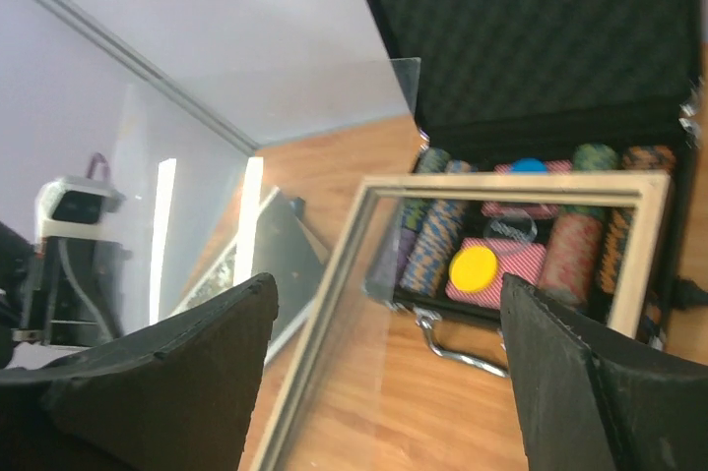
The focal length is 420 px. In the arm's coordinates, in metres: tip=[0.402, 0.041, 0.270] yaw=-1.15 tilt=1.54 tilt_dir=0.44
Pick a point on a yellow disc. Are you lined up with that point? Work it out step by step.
Yellow disc: at (476, 260)
Going straight down, the gripper lands at: (583, 429)
Gap right in the image: about -0.056 m
Gap up in the image: about 0.157 m
Image right, in the arm's axes = (cos(yaw), sin(yaw)) = (cos(-1.15), sin(-1.15)) = (0.408, -0.913)
Image up, in the arm's axes = (-sin(yaw), cos(yaw)) = (0.913, 0.408)
Move = gap right * image right + gap up * image up = -0.056 * (0.408, -0.913) + 0.157 * (0.913, 0.408) = (0.120, 0.115) m
New position = tip + move = (0.402, 0.041) + (0.120, 0.115) = (0.522, 0.156) m
Distance to move = sqrt(0.120^2 + 0.115^2) = 0.166 m
Lined up (within 0.02 m)? 0.166 >= 0.02, so no
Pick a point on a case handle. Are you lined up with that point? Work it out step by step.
Case handle: at (426, 317)
Going straight down, the gripper lands at: (583, 429)
Gap right in the image: about -0.112 m
Gap up in the image: about 0.109 m
Image right, in the arm's axes = (cos(yaw), sin(yaw)) = (cos(-1.15), sin(-1.15)) = (0.408, -0.913)
Image up, in the arm's axes = (-sin(yaw), cos(yaw)) = (0.913, 0.408)
Move = gap right * image right + gap up * image up = -0.112 * (0.408, -0.913) + 0.109 * (0.913, 0.408) = (0.054, 0.147) m
New position = tip + move = (0.402, 0.041) + (0.054, 0.147) = (0.456, 0.188) m
Distance to move = sqrt(0.054^2 + 0.147^2) = 0.157 m
Lined up (within 0.02 m)? 0.157 >= 0.02, so no
